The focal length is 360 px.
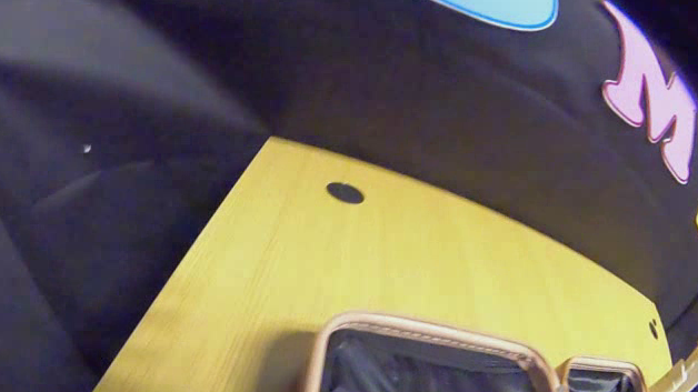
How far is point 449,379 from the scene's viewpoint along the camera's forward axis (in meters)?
0.25

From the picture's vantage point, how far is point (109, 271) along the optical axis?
1.400 ft

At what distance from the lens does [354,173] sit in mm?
576

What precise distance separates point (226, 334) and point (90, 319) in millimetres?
314

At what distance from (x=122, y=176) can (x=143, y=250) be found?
137mm

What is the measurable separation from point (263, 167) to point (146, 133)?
0.18m

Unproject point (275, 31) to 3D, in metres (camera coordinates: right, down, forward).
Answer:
(-0.078, -0.276, 0.470)

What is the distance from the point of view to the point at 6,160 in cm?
28.9

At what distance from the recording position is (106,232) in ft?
1.42

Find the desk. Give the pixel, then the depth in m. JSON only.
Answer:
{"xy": [386, 258], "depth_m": 0.416}

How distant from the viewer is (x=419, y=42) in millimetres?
455

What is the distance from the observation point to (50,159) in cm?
35.4

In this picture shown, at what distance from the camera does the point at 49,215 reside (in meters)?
0.35

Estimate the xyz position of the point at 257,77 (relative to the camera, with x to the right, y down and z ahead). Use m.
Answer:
(-0.124, -0.215, 0.526)

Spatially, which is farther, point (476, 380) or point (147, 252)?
point (147, 252)

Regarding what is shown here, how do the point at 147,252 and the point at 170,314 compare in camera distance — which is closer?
the point at 170,314

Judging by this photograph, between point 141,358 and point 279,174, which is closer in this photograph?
point 141,358

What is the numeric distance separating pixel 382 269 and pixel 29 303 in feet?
1.48
